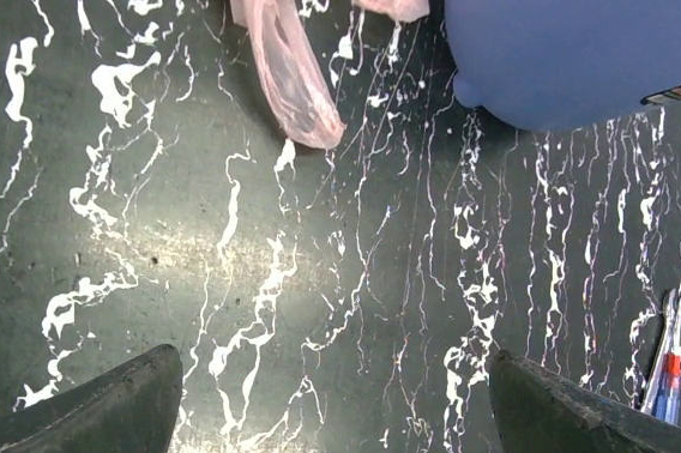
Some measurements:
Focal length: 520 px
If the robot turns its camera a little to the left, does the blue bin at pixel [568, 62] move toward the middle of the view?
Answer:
no
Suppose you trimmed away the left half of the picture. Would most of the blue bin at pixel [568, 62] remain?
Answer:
yes
